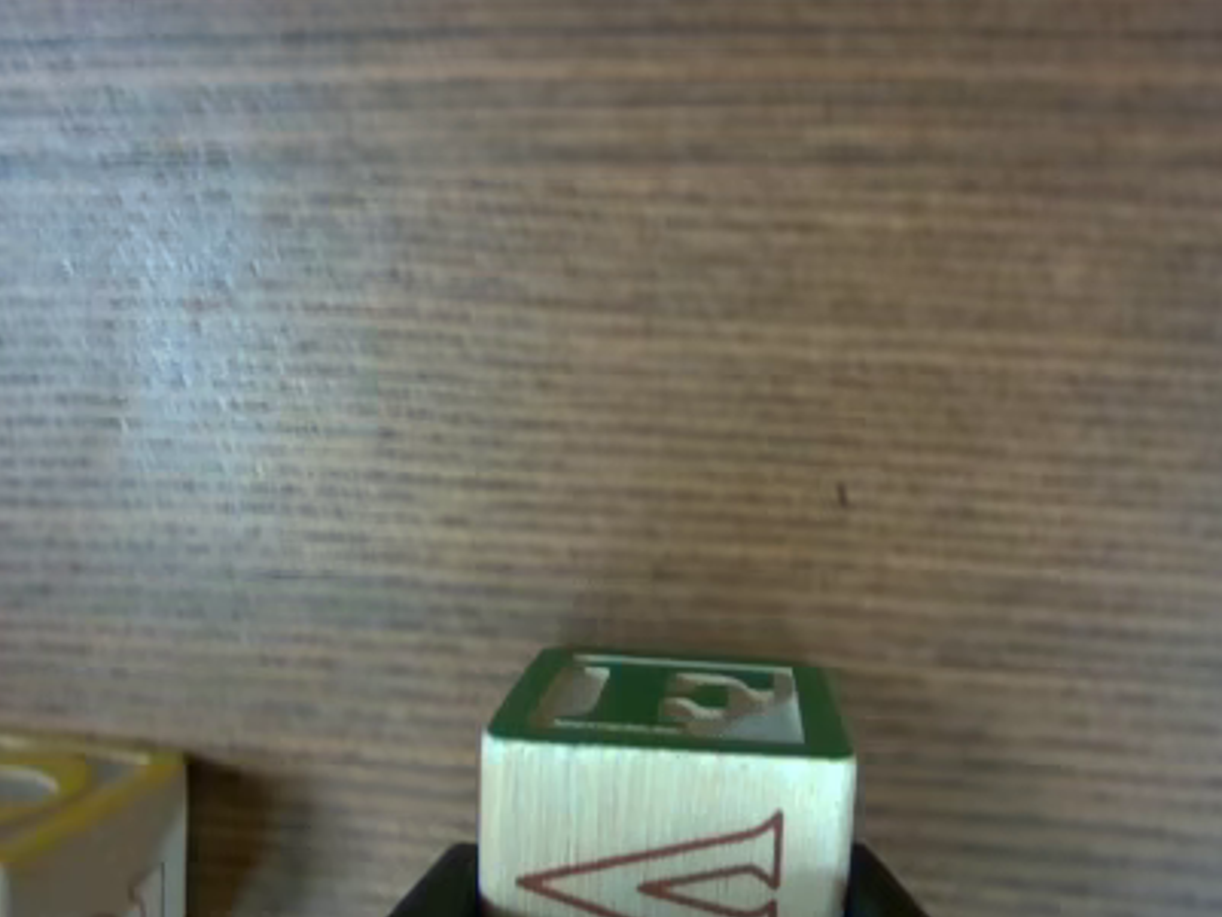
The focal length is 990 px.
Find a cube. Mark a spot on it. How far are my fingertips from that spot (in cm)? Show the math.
Where the fingertips would meet: at (658, 894), depth: about 9.5 cm
Cube: at (665, 763), depth: about 7.9 cm
Forward = object depth - fingertip depth = 7.9 - 9.5 = -1.6 cm
Right of the fingertips: about 0.1 cm
Down from the fingertips: about -1.6 cm
Distance = sqrt(forward^2 + right^2 + down^2) = sqrt((-1.6)^2 + 0.1^2 + (-1.6)^2) = 2.3 cm
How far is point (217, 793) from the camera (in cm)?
11.5
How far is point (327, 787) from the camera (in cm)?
11.3
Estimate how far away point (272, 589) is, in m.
0.11
